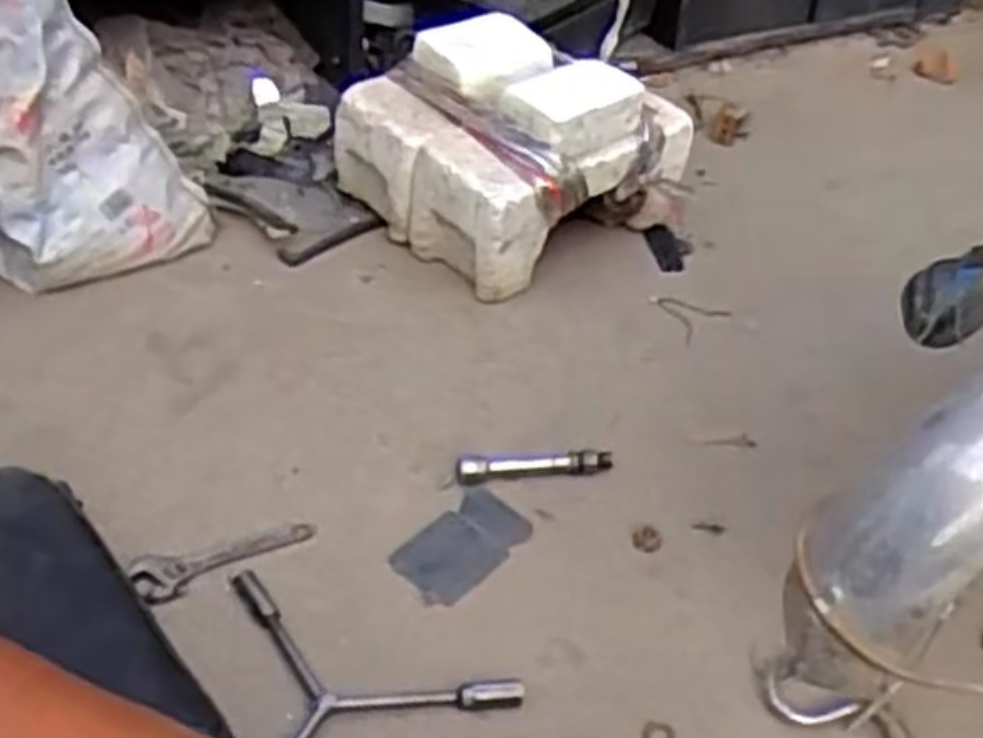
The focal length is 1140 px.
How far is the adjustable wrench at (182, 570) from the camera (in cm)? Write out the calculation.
Edge pixels: (128, 577), (316, 530)
True size parallel to the image plane: about 15.9 cm
Size in pixels = sqrt((316 - 128)^2 + (577 - 530)^2) = 194 px
Depth = focal length * true size / size in pixels = 1140 * 15.9 / 194 = 93.4 cm
